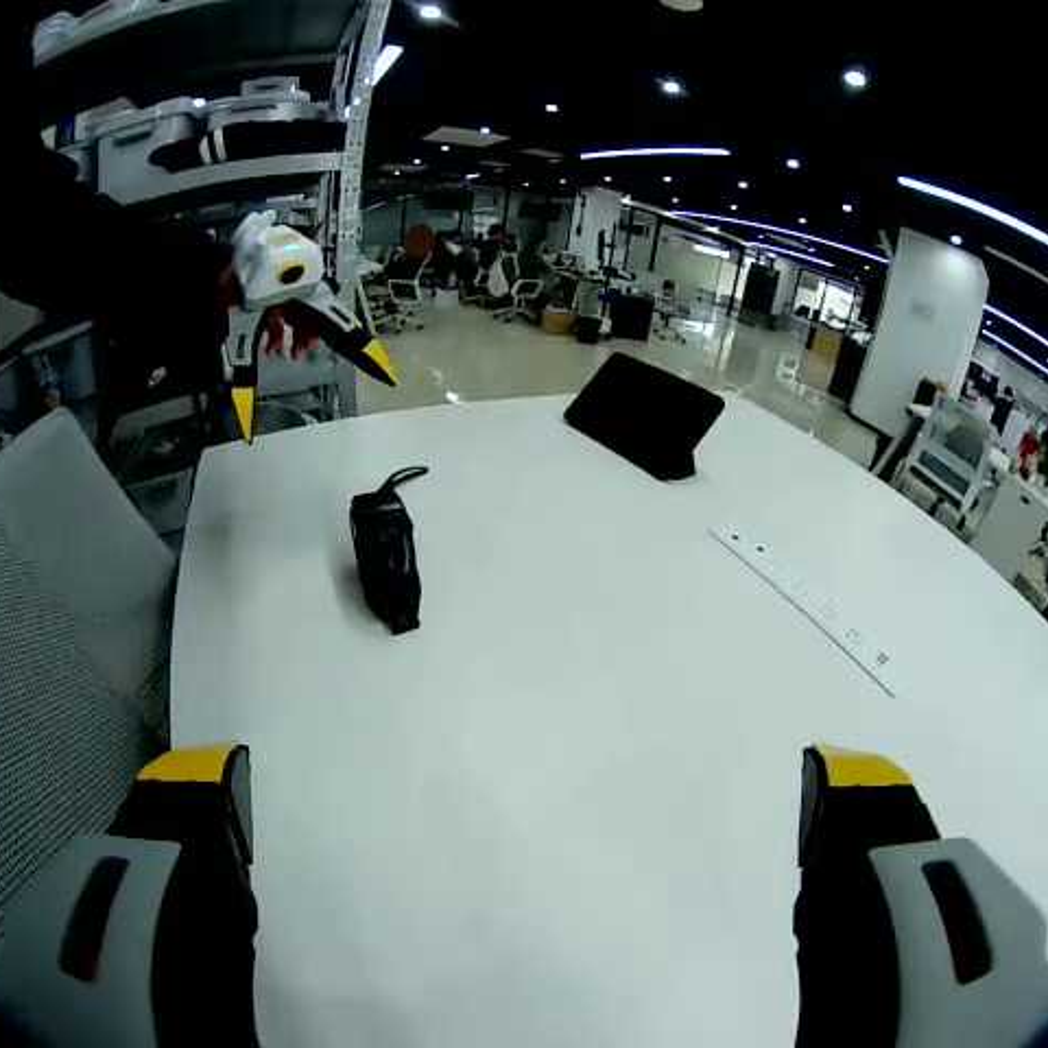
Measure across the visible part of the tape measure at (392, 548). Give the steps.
Physical span ≈ 4.9 cm
Edge pixels: (354, 547), (416, 550)
Span in pixels = √((416 - 354)² + (550 - 547)²) = 62 px
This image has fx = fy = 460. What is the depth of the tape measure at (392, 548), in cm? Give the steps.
Distance = focal length · physical span / span in pixels = 460 · 4.9 / 62 = 36.4 cm
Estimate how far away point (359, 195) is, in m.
0.82
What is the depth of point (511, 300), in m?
4.92
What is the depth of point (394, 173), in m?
4.58
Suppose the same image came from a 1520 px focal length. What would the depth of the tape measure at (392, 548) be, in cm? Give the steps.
Distance = focal length · physical span / span in pixels = 1520 · 4.9 / 62 = 120.1 cm
